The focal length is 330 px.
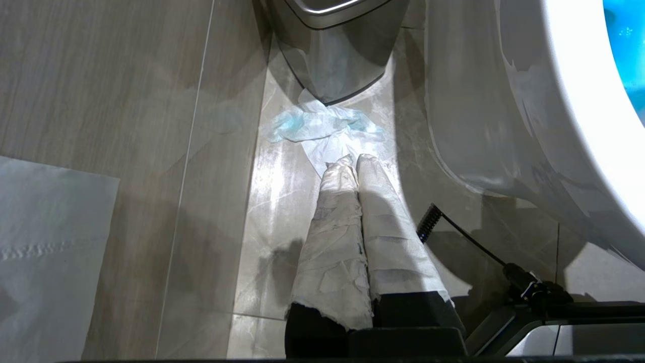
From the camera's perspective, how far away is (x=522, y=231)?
676 millimetres

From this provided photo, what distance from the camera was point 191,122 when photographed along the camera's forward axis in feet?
1.279

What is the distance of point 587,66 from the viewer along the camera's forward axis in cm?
23.8

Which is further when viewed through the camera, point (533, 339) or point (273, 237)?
point (273, 237)

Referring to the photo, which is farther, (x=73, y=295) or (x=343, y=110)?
(x=343, y=110)

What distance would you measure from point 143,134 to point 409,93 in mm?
556

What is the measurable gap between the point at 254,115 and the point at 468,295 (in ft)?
1.846

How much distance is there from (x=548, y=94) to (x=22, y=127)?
362mm

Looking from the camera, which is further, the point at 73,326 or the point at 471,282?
the point at 471,282

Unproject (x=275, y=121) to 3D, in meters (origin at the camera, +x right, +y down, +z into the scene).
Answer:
(-0.096, -0.135, 0.678)

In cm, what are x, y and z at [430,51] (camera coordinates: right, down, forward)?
(23.1, -28.7, 69.2)

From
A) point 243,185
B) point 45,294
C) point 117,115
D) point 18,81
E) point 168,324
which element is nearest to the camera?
point 45,294

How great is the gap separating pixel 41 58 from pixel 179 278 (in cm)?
27.8

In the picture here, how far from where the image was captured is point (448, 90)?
0.586m

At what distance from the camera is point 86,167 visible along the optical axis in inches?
9.50

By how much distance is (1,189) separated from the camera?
0.084 metres

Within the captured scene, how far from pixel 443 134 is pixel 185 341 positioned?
565 mm

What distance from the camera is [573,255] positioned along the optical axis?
67.1cm

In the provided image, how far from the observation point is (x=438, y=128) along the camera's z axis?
25.86 inches

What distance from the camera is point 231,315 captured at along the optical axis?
61.5cm

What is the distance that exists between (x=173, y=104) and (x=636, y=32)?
22.83 inches

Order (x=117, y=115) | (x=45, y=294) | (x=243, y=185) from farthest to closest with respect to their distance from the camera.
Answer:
(x=243, y=185)
(x=117, y=115)
(x=45, y=294)

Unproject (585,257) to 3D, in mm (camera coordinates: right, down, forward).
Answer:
(552, 151, 671)
